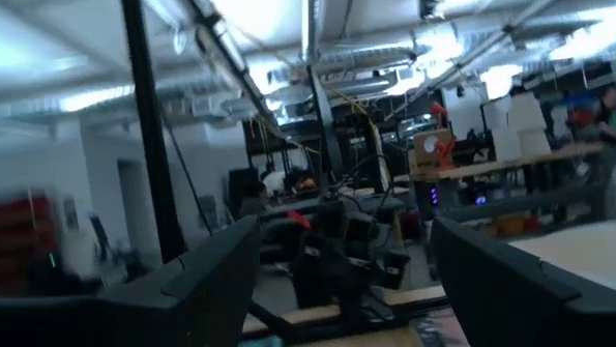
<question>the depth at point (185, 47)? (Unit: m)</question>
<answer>Point (185, 47) sits about 3.92 m away.</answer>
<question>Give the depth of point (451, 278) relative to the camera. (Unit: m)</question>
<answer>The camera is 0.09 m from point (451, 278).</answer>
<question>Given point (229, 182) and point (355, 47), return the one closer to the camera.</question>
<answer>Point (355, 47) is closer to the camera.</answer>
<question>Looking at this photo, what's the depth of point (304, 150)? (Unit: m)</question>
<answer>Approximately 5.55 m.</answer>
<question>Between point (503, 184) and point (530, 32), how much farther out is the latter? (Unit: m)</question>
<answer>Something like 1.27 m.</answer>
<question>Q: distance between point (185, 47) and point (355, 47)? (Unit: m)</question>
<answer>Roughly 2.18 m.</answer>
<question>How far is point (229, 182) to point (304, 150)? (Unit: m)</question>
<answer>roughly 1.32 m</answer>
